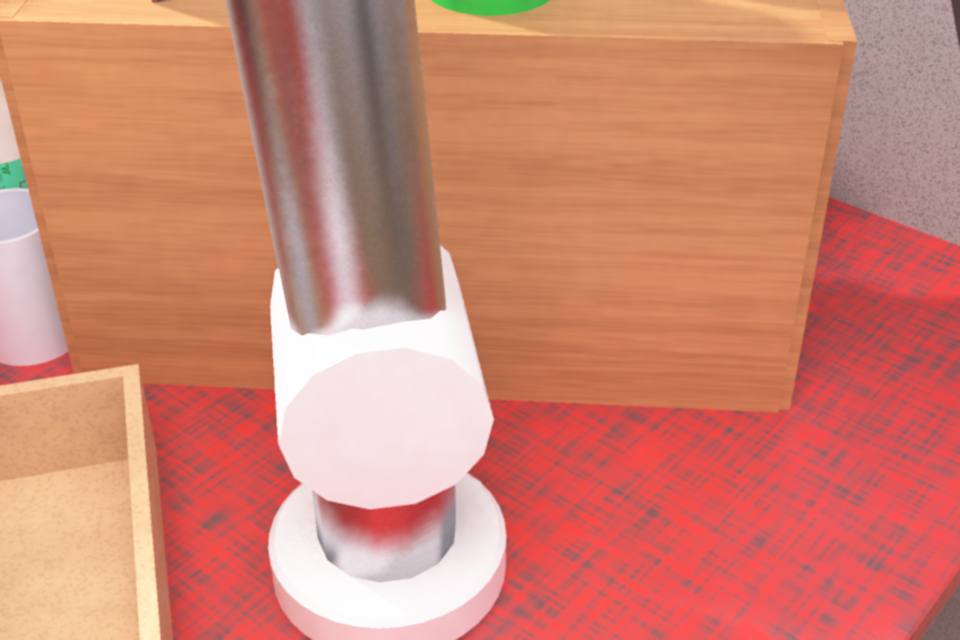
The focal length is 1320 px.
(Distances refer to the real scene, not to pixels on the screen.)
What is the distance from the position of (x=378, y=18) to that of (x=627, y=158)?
29.3 centimetres

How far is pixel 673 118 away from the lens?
80.3 cm

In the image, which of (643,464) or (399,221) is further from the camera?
(643,464)

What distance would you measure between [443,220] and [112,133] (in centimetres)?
21.8

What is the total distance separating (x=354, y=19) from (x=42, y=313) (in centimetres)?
50.1

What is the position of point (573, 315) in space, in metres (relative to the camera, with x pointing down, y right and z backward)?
(-0.003, 0.064, -0.900)

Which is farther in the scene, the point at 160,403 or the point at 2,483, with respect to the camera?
the point at 160,403

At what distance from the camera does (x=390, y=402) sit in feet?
2.176

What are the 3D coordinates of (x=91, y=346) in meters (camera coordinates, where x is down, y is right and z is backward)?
(0.019, -0.279, -0.949)

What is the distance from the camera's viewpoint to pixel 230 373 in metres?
0.955

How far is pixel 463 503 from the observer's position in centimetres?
82.0

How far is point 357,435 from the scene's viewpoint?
673 millimetres

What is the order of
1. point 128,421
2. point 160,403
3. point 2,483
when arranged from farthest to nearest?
point 160,403 → point 2,483 → point 128,421

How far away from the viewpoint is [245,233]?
0.879m

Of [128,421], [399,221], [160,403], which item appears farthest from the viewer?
[160,403]

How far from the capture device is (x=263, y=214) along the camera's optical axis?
34.20 inches

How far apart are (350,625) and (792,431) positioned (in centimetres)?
35.3

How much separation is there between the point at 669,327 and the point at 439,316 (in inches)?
10.51

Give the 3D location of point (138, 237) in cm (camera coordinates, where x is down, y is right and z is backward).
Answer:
(-5.5, -23.0, -88.8)

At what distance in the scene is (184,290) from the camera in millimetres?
912

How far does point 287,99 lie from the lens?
1.899ft

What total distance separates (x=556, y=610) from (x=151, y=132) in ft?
1.283
